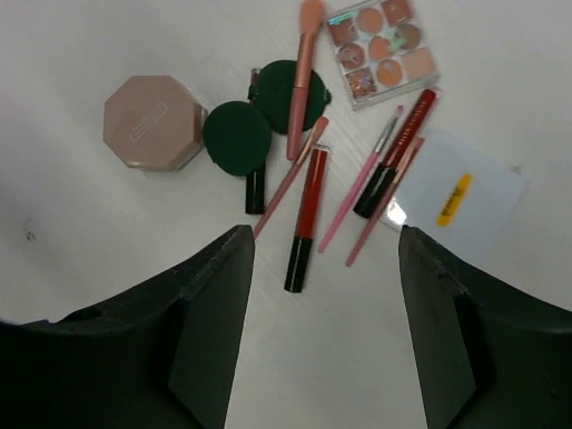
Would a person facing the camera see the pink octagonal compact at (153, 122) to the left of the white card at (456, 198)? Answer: no
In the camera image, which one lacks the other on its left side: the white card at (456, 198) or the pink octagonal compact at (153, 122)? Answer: the pink octagonal compact
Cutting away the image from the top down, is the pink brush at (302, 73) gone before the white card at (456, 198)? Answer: yes
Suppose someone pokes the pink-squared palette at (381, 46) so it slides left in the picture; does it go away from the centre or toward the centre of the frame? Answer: toward the centre
